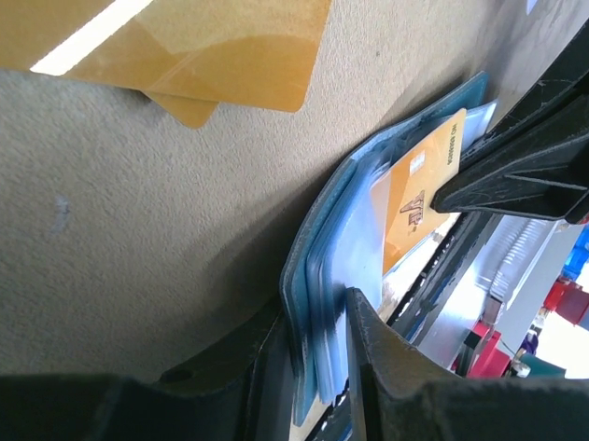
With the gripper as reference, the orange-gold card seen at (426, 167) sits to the right.
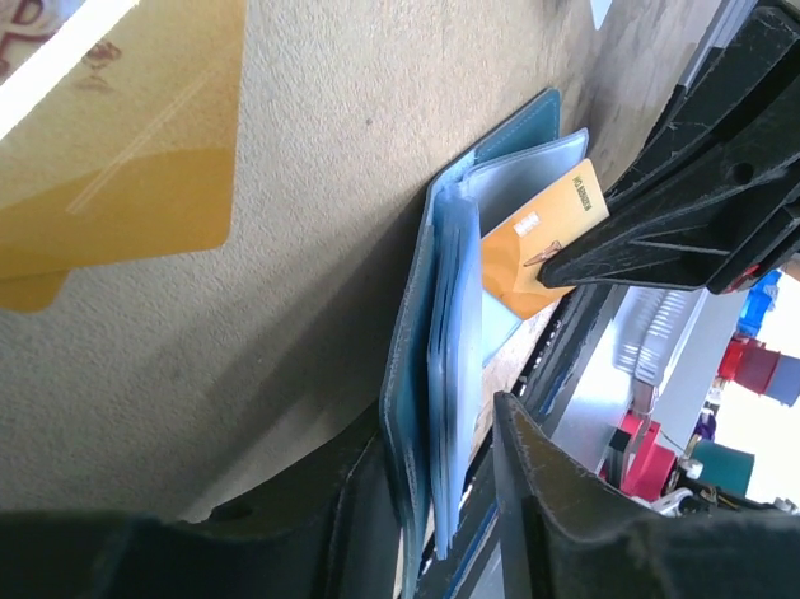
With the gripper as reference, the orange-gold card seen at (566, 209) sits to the right.
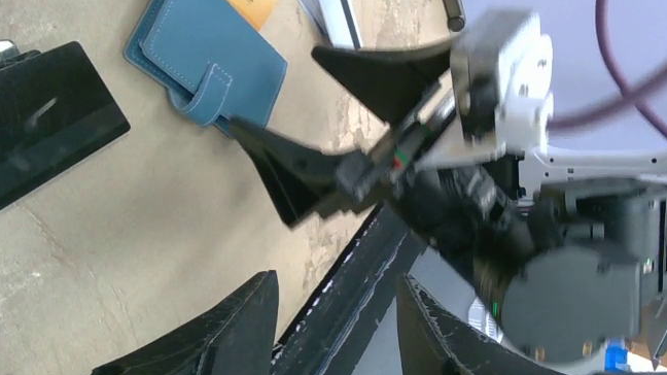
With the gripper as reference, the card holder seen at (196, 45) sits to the left.
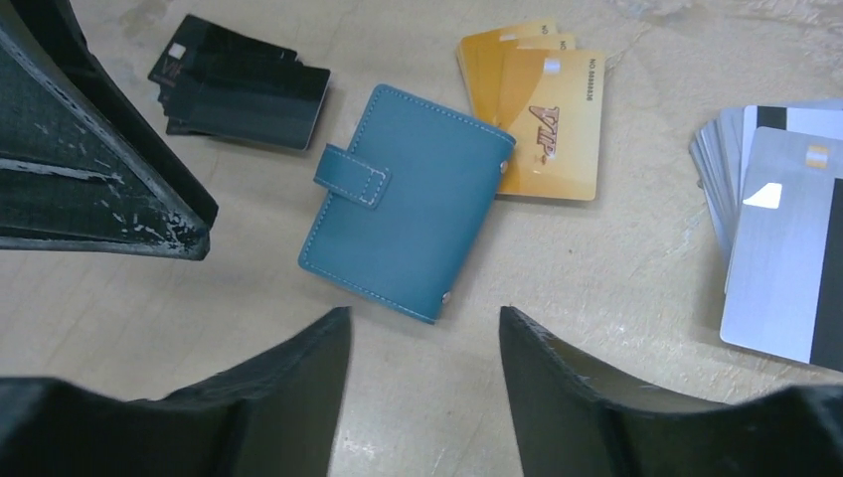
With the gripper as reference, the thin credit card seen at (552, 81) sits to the right.
